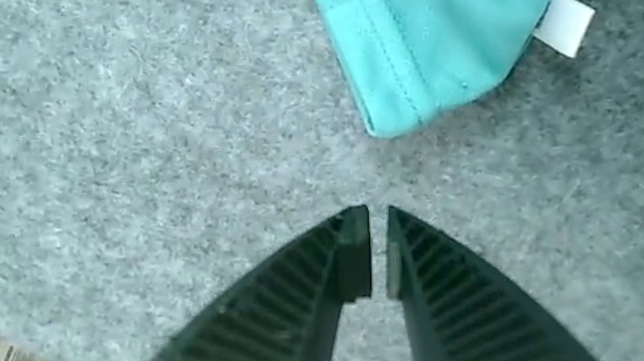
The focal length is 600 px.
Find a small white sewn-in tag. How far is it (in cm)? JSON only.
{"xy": [567, 17], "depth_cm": 15.4}
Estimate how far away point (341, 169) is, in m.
0.187
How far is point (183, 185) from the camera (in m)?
0.196
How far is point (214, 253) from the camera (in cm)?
20.0
